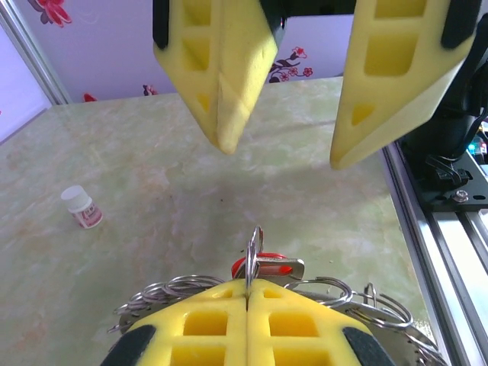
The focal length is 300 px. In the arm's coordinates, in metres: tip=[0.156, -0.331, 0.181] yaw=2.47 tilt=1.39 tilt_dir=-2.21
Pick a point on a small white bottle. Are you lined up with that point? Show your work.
Small white bottle: at (81, 207)
Where the gripper would land, going straight down: below the image
Error right in the image ≈ -0.226 m
Error up in the image ≈ 0.197 m
Image right, in the arm's axes = (cos(yaw), sin(yaw)) = (cos(2.47), sin(2.47)) = (-0.783, 0.622)
Image up, in the arm's axes = (-sin(yaw), cos(yaw)) = (-0.622, -0.783)
Move = error right × image right + error up × image up = -0.226 × (-0.783, 0.622) + 0.197 × (-0.622, -0.783) = (0.054, -0.295) m
Target = tip + move = (0.156, -0.331) + (0.054, -0.295) = (0.210, -0.626) m
Length of the move = √(0.054² + (-0.295)²) = 0.300 m
Lined up (within 0.02 m)? 0.300 ≥ 0.02, so no
